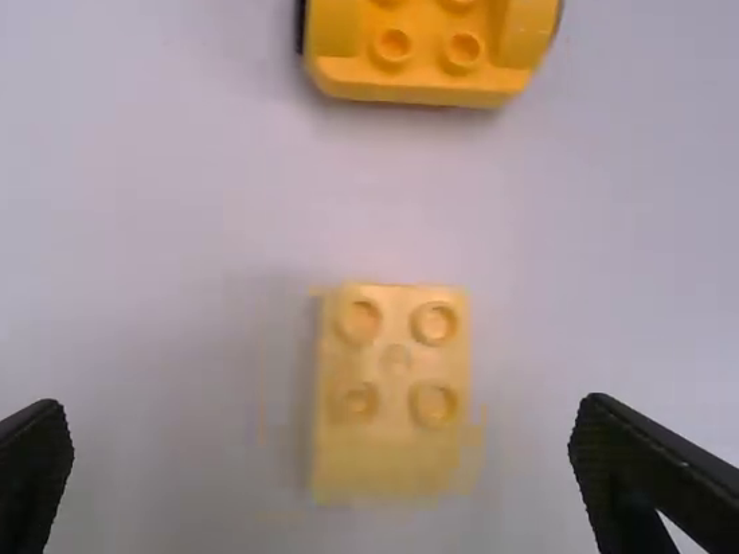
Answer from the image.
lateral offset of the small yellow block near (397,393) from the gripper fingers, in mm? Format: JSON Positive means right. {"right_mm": 15}
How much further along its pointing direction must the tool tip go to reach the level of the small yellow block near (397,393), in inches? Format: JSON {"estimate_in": 0.5}
